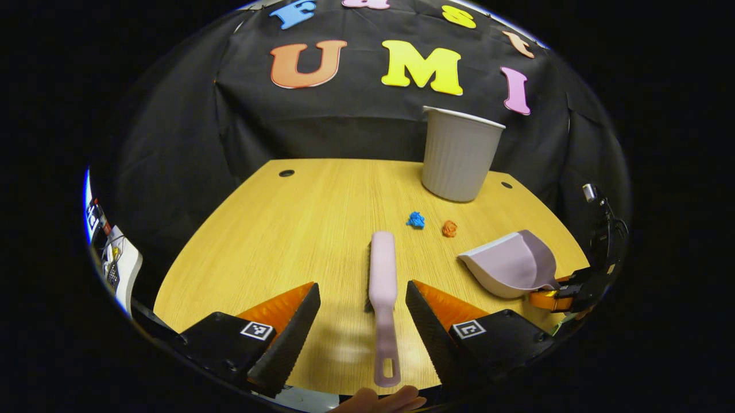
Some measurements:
[request] Which of pixel 465,100 and the worktop at pixel 286,229 is at the greater distance from the camera? Tell me briefly.
[reply] Probably pixel 465,100.
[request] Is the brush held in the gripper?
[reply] No, it's lying on the table.
[request] how much further is pixel 424,121 than pixel 436,168 from the cam
Tell me briefly.
[reply] The gap is 0.148 metres.
[request] Looking at this photo, what's the depth of pixel 418,148? Tell me briefly.
[reply] Its depth is about 0.581 metres.
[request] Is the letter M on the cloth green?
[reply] No, the M is yellow.
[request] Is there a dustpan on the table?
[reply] Yes, there is a dustpan on the right side of the table.
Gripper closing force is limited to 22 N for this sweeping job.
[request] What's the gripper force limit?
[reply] 22 N
